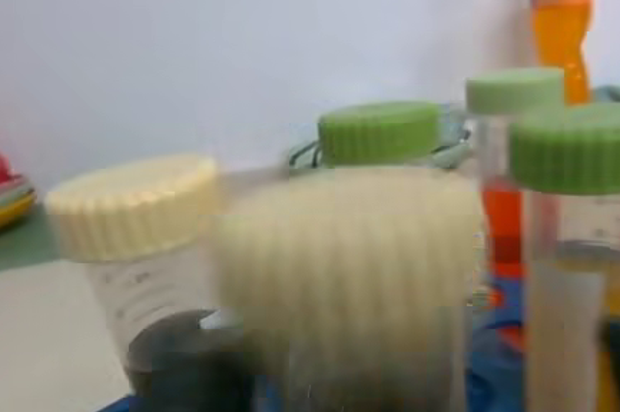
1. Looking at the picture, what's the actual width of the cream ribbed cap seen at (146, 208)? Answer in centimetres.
roughly 3.2 cm
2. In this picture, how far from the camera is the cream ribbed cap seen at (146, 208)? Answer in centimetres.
roughly 10.8 cm
